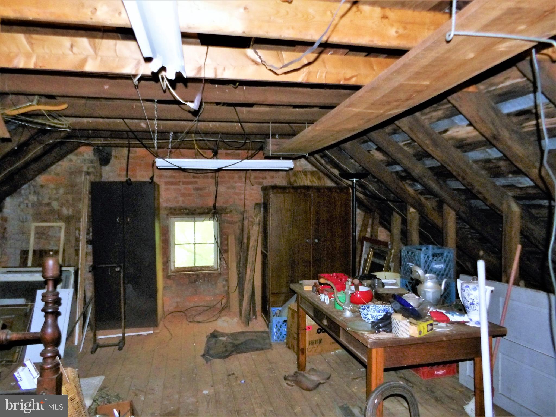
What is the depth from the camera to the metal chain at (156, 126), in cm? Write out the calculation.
Edges: (156, 99), (155, 152)
Real size across the view ~ 30.2 cm
Size in the image = sqrt((156 - 155)**2 + (152 - 99)**2) = 53 px
Focal length ~ 390 px
Depth = focal length * real size / size in the image = 390 * 30.2 / 53 = 222.2 cm
